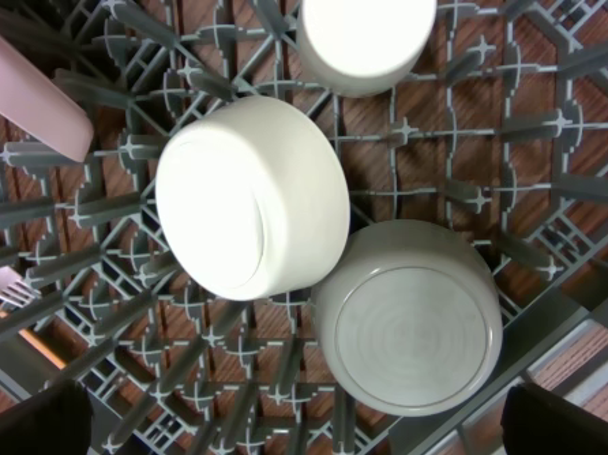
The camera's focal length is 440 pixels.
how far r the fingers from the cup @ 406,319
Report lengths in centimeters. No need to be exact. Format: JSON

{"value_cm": 16}

